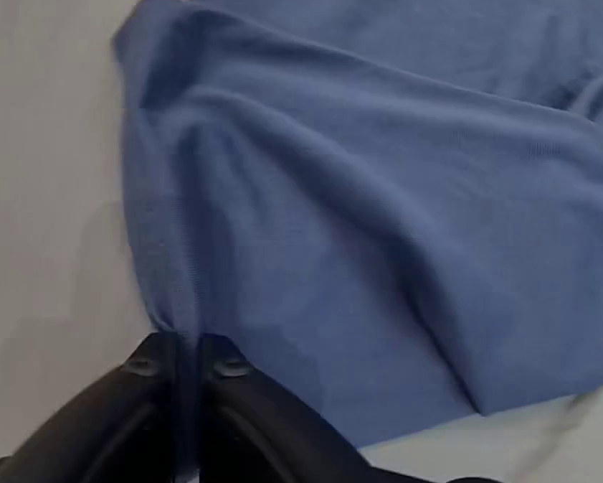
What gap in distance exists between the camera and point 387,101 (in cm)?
16.4

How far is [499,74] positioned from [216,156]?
0.529 feet

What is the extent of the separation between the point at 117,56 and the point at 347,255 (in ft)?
0.384

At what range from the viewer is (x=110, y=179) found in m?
0.125

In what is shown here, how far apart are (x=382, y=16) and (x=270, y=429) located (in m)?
0.187

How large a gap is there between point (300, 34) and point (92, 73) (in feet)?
0.298

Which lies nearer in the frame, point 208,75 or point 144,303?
point 144,303

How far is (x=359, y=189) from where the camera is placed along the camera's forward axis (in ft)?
0.478

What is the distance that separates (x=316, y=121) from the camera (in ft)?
0.506

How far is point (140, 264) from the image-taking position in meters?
0.122

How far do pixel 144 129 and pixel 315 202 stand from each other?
0.066 metres

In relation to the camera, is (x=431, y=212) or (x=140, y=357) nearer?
(x=140, y=357)

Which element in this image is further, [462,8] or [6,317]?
[462,8]

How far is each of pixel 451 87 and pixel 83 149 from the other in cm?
15.9

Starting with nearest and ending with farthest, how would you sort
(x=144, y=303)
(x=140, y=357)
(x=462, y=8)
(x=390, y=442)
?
(x=140, y=357) < (x=144, y=303) < (x=390, y=442) < (x=462, y=8)

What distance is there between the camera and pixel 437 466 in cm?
14.4

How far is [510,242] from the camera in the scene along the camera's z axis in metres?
0.168

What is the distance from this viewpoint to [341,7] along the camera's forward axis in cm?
17.5

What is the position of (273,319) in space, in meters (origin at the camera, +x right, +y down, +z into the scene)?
(-0.008, 0.026, 0.134)

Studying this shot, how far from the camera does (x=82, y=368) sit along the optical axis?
110mm

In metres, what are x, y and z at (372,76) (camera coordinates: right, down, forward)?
(0.033, -0.068, 0.164)

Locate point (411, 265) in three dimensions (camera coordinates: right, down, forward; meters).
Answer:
(0.040, 0.009, 0.149)

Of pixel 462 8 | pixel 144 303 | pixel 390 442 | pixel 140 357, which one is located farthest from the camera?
pixel 462 8
